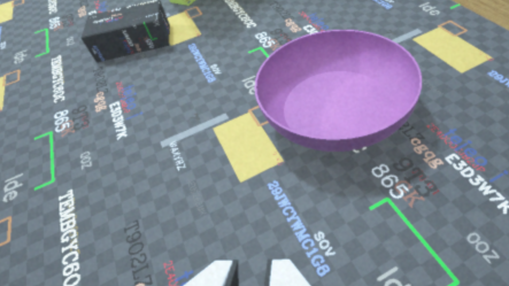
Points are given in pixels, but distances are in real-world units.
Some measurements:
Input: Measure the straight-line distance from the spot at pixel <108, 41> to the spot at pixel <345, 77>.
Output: 19.3 centimeters
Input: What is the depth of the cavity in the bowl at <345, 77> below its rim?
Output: 2.4 centimeters
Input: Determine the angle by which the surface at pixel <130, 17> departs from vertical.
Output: 90°
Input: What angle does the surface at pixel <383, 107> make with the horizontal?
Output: 0°
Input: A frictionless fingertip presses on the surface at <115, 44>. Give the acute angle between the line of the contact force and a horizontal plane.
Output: 0°
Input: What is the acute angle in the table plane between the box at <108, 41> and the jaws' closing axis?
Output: 12°
